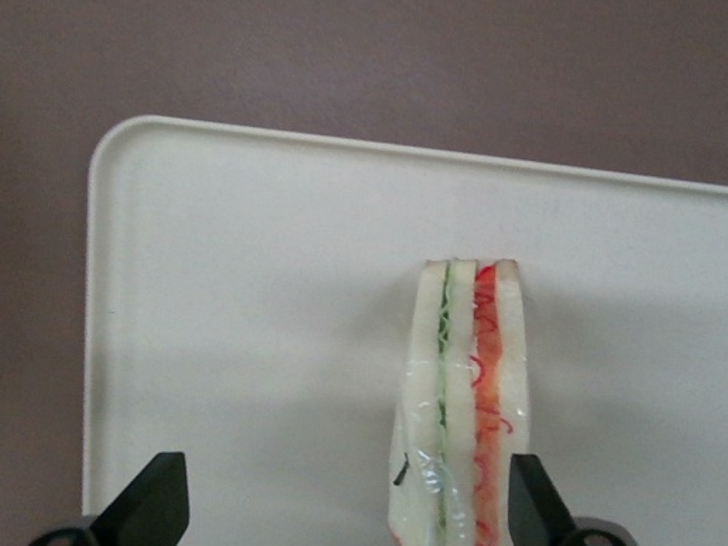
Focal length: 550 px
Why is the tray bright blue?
The tray isn't bright blue; it is white or off-white.
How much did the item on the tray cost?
Can't tell from the photo
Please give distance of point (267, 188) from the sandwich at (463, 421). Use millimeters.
Approx. 150 millimeters
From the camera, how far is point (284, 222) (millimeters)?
Approx. 281 millimeters
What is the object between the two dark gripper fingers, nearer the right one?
A wrapped sandwich
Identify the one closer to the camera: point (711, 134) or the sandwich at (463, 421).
The sandwich at (463, 421)
